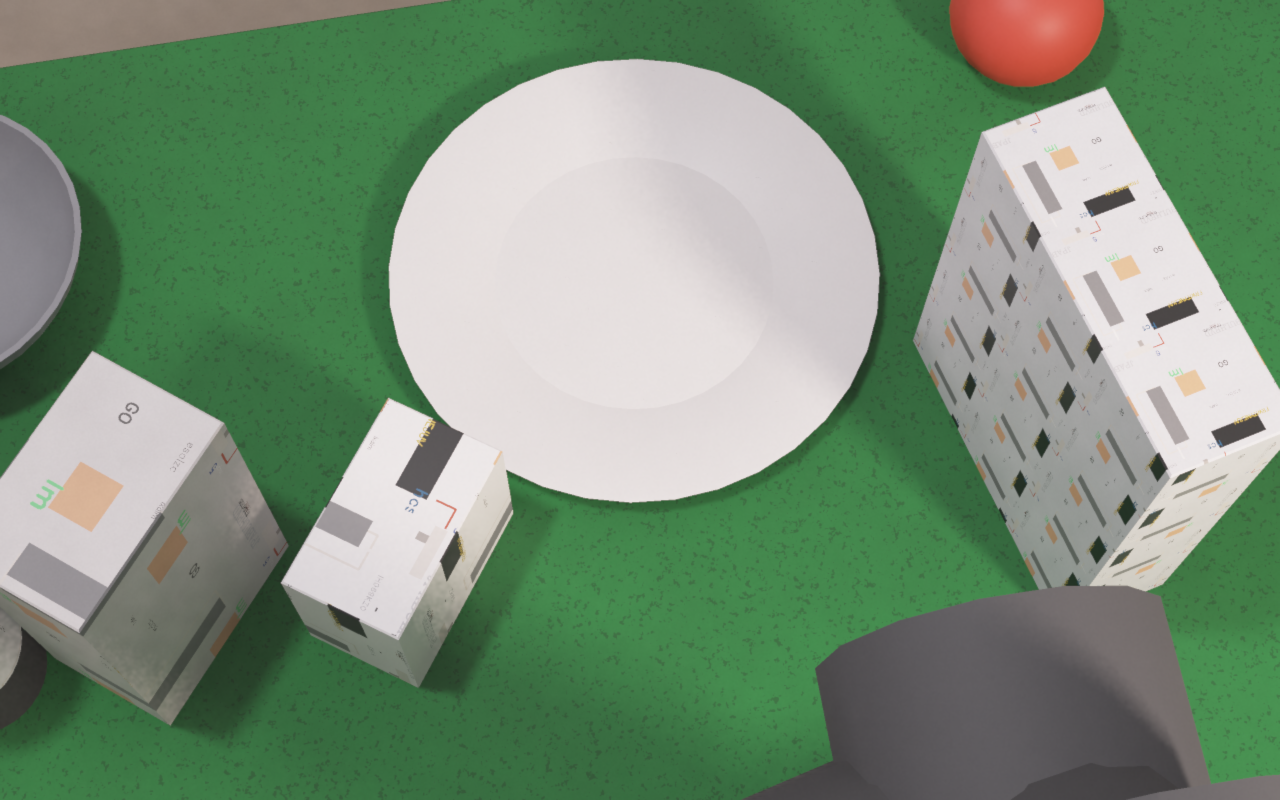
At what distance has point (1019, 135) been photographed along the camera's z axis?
75.5 centimetres

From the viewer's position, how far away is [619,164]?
97.3 cm

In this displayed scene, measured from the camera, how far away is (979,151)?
76.6cm

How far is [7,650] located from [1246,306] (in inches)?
23.34

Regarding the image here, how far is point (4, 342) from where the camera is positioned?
930 mm

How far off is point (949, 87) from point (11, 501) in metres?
0.508

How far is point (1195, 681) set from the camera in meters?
0.880

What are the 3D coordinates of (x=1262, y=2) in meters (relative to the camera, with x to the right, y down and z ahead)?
(0.322, -0.206, 1.015)

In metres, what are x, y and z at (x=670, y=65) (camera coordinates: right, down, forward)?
(0.015, -0.168, 0.982)

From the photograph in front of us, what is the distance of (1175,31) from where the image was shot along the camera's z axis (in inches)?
39.68

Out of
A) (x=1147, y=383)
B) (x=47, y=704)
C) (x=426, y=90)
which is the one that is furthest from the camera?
(x=426, y=90)

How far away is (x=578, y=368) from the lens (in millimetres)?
931

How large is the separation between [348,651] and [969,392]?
0.303 meters

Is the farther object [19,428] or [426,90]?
[426,90]

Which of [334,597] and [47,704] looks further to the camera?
[47,704]

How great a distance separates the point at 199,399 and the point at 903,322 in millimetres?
338

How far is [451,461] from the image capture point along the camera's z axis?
2.721 feet

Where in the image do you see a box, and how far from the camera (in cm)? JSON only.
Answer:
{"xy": [132, 537], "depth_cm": 74.0}
